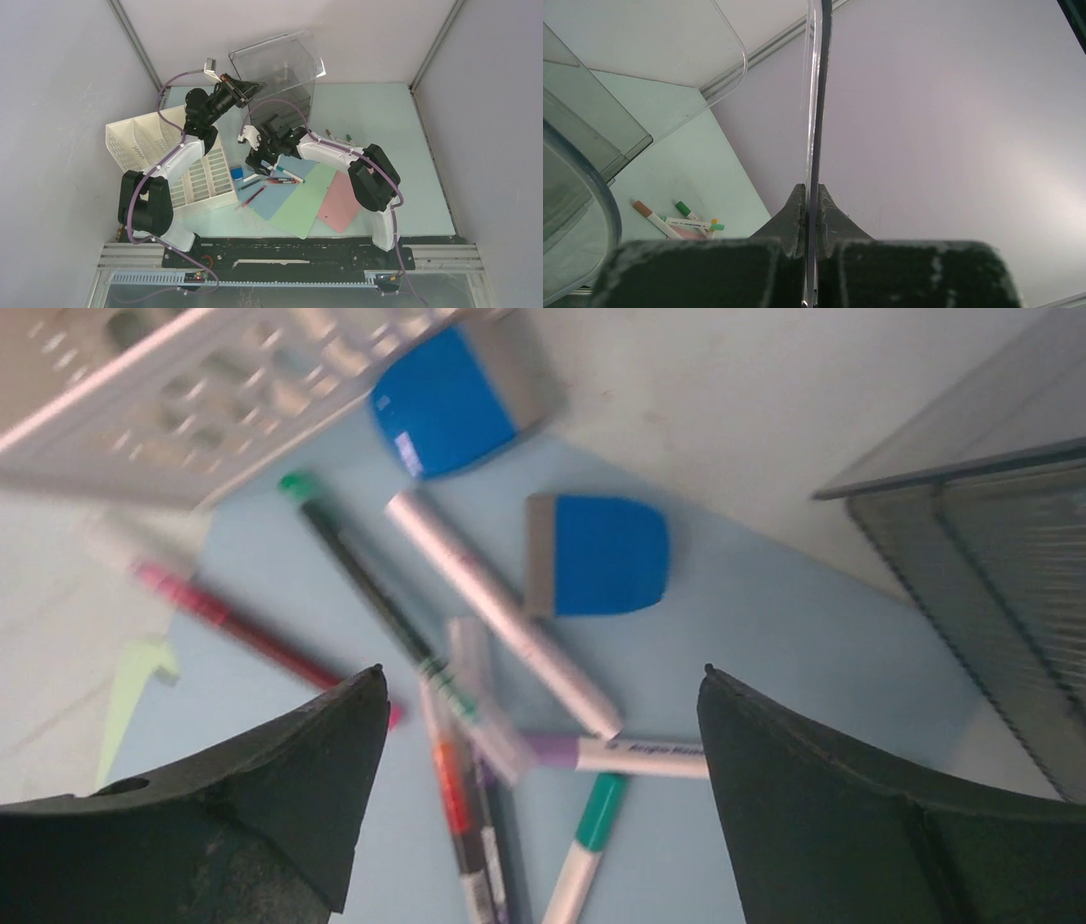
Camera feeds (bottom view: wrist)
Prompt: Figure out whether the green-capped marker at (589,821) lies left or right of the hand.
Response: right

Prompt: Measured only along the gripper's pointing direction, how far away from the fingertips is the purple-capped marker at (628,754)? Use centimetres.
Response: around 1.3 centimetres

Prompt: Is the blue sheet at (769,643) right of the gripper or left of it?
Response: right

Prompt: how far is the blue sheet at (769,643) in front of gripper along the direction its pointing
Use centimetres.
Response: around 5.0 centimetres

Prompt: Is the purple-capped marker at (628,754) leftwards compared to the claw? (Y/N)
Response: N

